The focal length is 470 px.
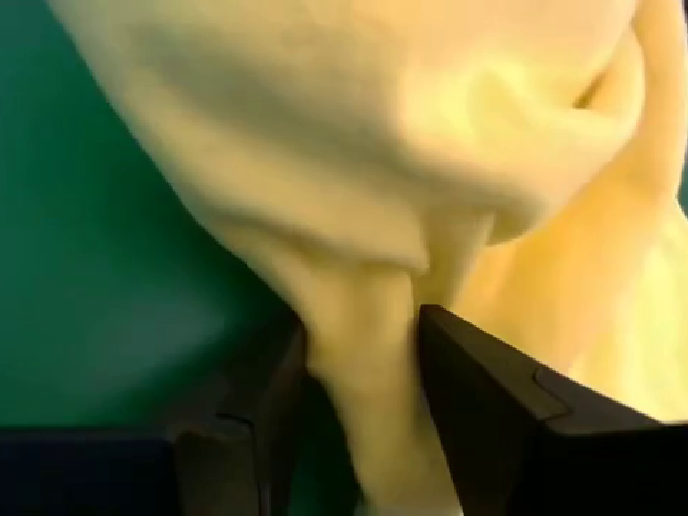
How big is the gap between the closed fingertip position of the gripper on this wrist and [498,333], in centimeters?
3.5

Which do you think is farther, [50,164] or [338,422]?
[338,422]

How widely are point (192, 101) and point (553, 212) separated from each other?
82 mm

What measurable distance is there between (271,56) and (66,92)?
1.56 inches

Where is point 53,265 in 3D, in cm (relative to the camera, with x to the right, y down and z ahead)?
(-5.0, 0.1, 7.7)

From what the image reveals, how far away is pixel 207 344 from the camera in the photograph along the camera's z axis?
3.54 inches

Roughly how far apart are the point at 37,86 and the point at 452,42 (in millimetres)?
81

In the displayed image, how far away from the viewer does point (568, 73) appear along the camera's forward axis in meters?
0.110

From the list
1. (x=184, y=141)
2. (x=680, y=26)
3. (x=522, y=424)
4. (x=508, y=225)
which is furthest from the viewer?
(x=680, y=26)

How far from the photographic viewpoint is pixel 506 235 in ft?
0.357

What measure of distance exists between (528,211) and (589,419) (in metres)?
0.054

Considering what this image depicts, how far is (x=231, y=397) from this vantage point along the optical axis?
0.064 meters

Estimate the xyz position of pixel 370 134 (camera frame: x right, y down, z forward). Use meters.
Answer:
(0.005, -0.024, 0.091)

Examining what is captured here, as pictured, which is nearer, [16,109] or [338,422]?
[16,109]

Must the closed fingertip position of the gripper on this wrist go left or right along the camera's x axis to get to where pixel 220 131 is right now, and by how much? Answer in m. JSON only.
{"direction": "left", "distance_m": 0.027}

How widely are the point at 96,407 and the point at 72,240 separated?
30mm

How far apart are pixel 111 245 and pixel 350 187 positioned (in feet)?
0.156

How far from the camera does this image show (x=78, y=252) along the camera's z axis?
8.0 centimetres

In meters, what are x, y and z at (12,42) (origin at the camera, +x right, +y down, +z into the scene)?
(-0.061, -0.039, 0.080)

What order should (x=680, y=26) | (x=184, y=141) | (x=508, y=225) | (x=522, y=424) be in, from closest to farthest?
(x=522, y=424) → (x=184, y=141) → (x=508, y=225) → (x=680, y=26)

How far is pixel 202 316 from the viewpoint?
9.0 centimetres

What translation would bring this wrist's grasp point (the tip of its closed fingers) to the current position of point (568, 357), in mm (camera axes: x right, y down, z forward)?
(54, 7, 13)

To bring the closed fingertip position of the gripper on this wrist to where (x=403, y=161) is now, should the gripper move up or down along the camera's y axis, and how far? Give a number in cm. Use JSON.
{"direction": "up", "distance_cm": 3.8}

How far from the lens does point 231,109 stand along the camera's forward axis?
0.087 metres

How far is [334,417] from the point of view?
102 mm

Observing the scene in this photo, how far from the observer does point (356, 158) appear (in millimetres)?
93

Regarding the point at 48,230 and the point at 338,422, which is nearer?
the point at 48,230
